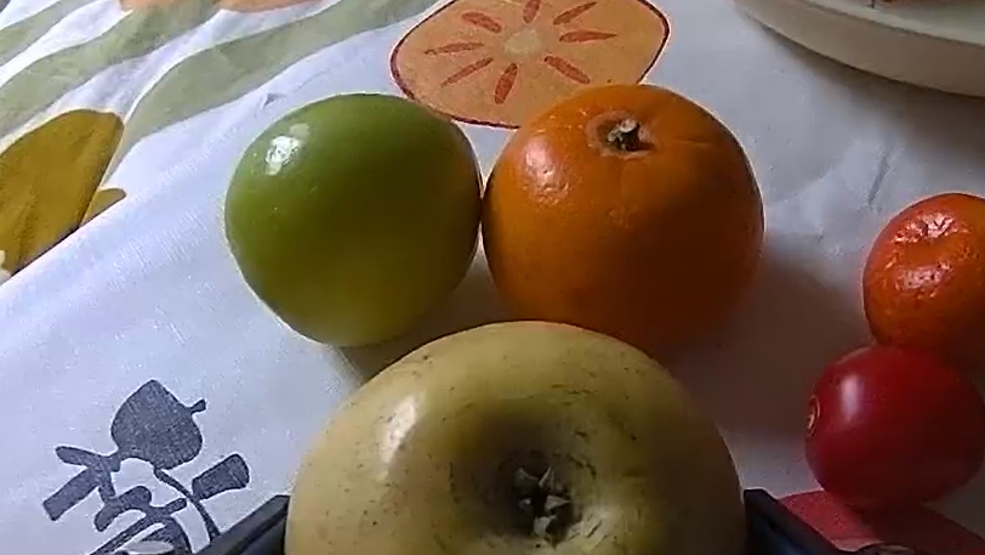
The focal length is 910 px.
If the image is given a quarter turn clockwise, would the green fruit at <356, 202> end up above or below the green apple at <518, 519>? above
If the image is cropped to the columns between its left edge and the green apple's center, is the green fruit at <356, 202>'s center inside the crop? yes
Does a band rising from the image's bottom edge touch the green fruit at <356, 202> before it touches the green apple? no
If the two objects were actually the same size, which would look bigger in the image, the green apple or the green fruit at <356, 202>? the green apple
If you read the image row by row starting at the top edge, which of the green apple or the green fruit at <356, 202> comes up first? the green fruit
